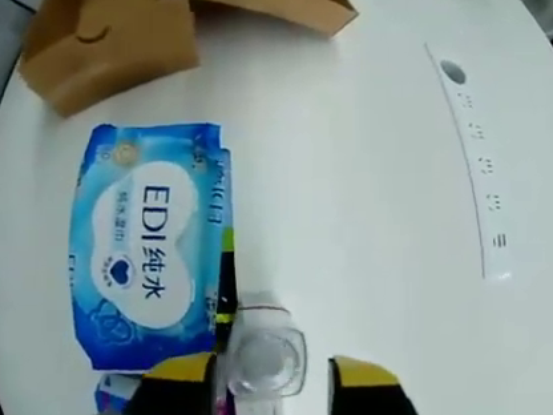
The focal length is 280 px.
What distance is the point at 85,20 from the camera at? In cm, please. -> About 13.4 centimeters
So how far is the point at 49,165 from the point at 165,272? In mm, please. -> About 180 millimeters
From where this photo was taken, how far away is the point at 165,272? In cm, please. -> About 16.6 centimeters
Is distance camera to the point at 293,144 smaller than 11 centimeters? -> Nope
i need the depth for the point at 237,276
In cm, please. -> About 20.6 centimeters
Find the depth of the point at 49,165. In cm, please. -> About 20.8 centimeters
